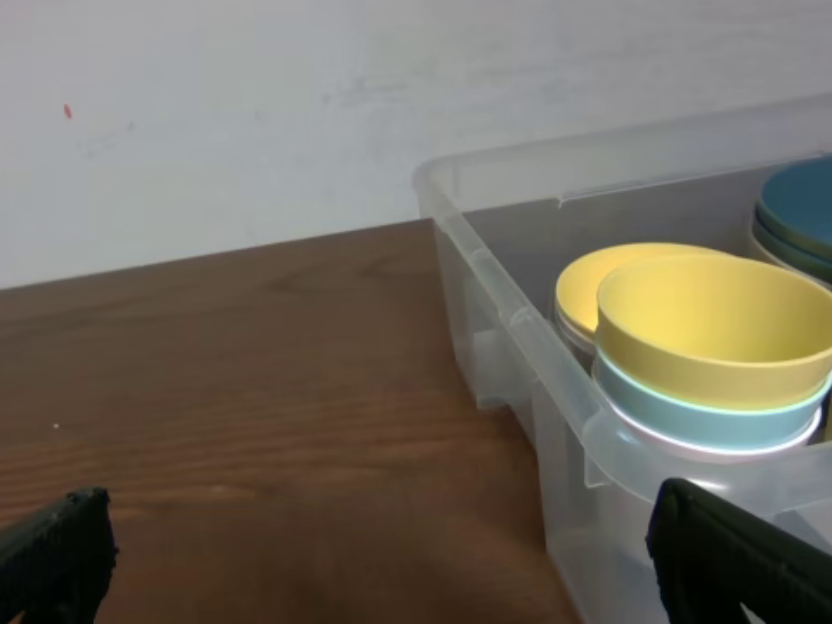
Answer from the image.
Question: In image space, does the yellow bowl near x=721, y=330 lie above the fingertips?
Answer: Yes.

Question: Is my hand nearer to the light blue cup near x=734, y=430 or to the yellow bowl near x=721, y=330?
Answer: The light blue cup.

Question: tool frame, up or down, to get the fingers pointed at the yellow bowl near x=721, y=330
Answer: Down.

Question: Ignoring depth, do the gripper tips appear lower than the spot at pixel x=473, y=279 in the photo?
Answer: Yes.

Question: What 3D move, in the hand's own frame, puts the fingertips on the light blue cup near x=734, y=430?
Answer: 4.6 inches right, then 1.6 inches down, then 2.9 inches forward.

